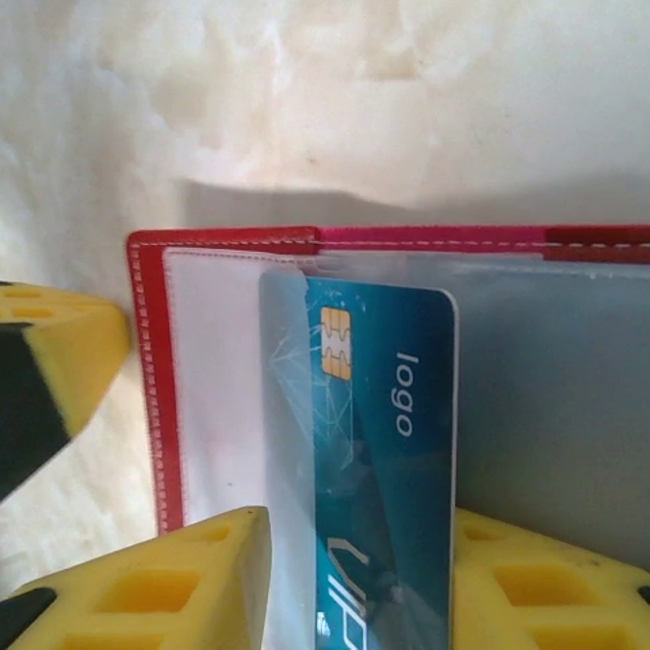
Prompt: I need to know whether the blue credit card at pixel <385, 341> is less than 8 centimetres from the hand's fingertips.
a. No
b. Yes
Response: b. Yes

